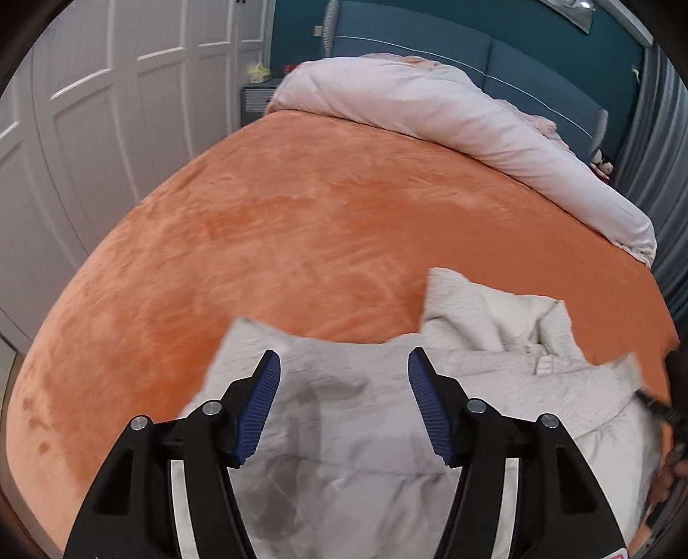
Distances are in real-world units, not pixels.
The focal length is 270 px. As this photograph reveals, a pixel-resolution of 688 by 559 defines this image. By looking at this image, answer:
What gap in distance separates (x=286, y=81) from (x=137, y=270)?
0.786 metres

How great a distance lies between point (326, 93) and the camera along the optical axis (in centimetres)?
64.3

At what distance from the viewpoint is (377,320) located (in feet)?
0.876

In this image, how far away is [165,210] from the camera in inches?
12.63

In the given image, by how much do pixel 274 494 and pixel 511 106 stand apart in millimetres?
1629

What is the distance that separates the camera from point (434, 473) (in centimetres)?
15.2

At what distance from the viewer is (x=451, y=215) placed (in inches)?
16.73

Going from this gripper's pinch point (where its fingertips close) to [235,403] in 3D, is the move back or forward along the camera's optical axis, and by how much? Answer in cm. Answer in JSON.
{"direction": "back", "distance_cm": 5.2}

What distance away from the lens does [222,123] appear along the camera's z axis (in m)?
1.213

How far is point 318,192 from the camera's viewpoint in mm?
401

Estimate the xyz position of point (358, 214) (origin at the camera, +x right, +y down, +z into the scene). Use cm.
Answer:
(2.0, -10.9, 37.8)

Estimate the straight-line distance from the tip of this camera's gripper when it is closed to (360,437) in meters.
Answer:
0.081

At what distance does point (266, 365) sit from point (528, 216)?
637mm

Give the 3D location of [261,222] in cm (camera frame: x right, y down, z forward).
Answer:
(-11.1, -8.9, 33.4)

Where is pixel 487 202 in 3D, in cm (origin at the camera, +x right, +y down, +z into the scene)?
(30.4, -18.6, 49.1)

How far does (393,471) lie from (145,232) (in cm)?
39.7

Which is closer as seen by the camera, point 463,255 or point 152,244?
point 152,244

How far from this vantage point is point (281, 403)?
180 mm

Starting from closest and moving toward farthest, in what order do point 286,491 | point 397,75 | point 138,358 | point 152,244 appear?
point 286,491, point 138,358, point 152,244, point 397,75

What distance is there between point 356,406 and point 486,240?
355 mm

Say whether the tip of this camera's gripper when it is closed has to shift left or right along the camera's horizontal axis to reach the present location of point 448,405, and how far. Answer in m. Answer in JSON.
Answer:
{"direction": "right", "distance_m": 0.035}

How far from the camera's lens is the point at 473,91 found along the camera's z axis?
1.910ft

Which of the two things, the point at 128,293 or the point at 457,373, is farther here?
the point at 128,293

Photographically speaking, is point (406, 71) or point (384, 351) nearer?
point (384, 351)

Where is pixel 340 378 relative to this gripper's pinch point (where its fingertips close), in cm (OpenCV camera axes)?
(-0.3, 3.3, 6.4)

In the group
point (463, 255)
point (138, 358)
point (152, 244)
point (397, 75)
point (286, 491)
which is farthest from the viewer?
point (397, 75)

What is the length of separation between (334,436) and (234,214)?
30.4cm
